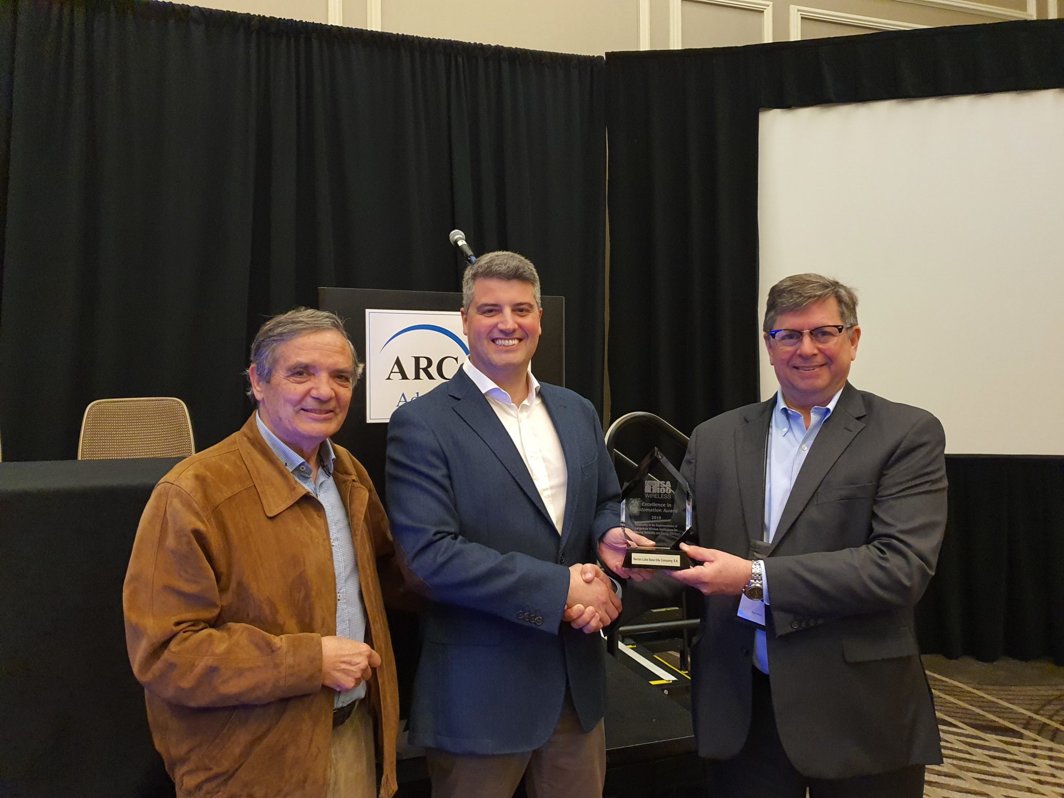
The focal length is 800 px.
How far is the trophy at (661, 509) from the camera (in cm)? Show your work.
Edges: (654, 447), (654, 569)
Actual size across the view ≈ 20.9 cm
Apparent size = 569 - 447 = 122 px
Distance from the camera = focal length · actual size / apparent size = 800 · 20.9 / 122 = 137.0 cm
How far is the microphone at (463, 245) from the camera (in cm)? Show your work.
Edges: (453, 229), (470, 264)
Actual size across the view ≈ 12.0 cm
Apparent size = √((470 - 453)² + (264 - 229)²) = 39 px
Distance from the camera = focal length · actual size / apparent size = 800 · 12.0 / 39 = 246.2 cm
